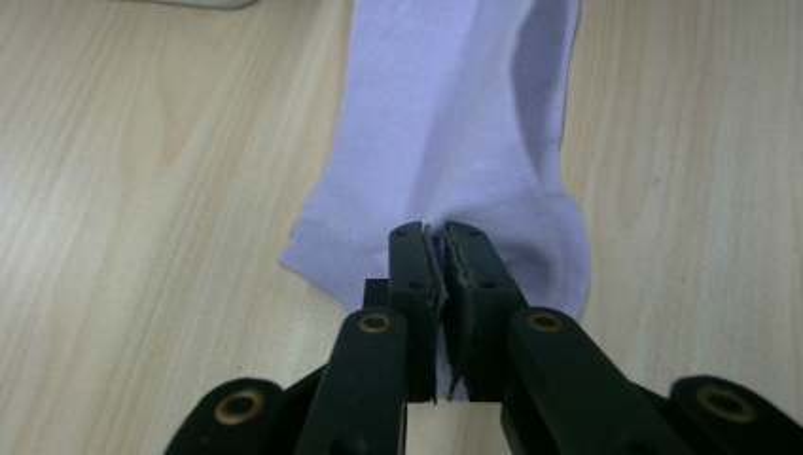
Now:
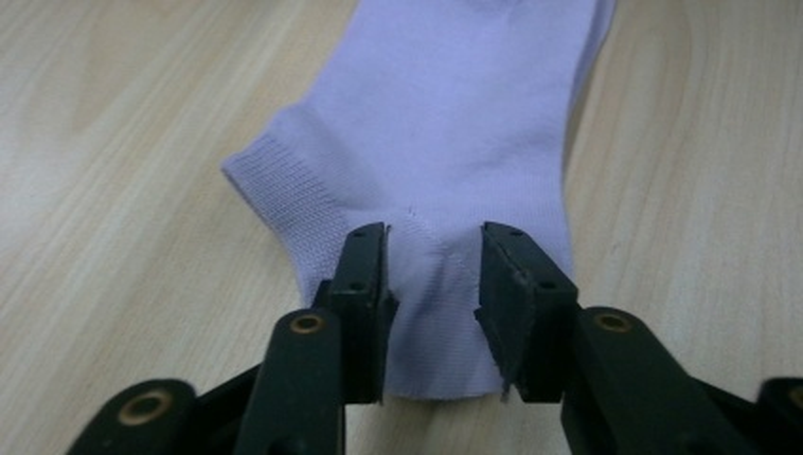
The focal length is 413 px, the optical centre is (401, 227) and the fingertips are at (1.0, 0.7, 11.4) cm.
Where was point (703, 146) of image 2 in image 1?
[722, 79]
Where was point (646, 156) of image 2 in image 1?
[671, 96]
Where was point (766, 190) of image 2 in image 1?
[783, 107]
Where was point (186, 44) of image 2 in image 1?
[242, 69]
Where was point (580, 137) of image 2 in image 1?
[609, 91]
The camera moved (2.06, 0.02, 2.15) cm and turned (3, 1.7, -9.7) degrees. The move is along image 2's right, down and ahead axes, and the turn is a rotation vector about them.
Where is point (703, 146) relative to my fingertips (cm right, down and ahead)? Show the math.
In image 1: (722, 79)
Lens distortion: small, but the shift is too small to rely on once the turn is undone
Depth by eye ~ 12.9 cm
Right of the camera ~ 9.6 cm
Down from the camera ~ -2.6 cm
From the fingertips = (right, down, depth) - fingertips = (9.6, -2.6, 12.9) - (1.0, 0.7, 11.4) = (8.6, -3.3, 1.5) cm
Between the fingers? no
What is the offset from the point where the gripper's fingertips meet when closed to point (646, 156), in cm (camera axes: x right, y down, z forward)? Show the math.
In image 1: (671, 96)
Lens distortion: small, but the shift is too small to rely on once the turn is undone
Depth by eye ~ 12.9 cm
Right of the camera = (x - centre x) * depth / focal length = (646 - 401) * 12.9 / 413 = 7.7 cm
Down from the camera = (y - centre y) * depth / focal length = (156 - 227) * 12.9 / 413 = -2.2 cm
From the fingertips = (right, down, depth) - fingertips = (7.7, -2.2, 12.9) - (1.0, 0.7, 11.4) = (6.7, -2.9, 1.5) cm
Between the fingers? no
